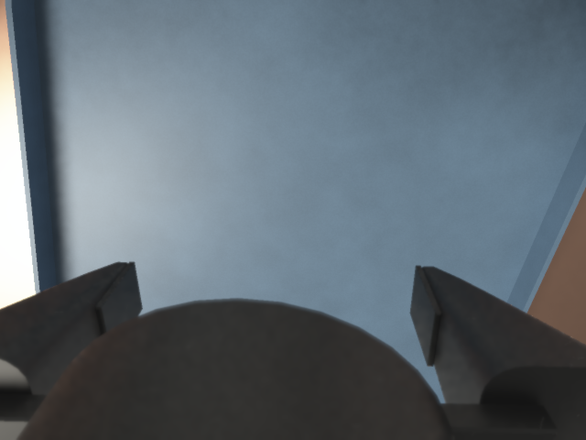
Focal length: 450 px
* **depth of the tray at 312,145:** 235 mm
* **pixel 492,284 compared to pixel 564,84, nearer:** pixel 564,84
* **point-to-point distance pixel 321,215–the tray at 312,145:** 41 mm
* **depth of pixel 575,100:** 219 mm
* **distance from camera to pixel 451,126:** 227 mm
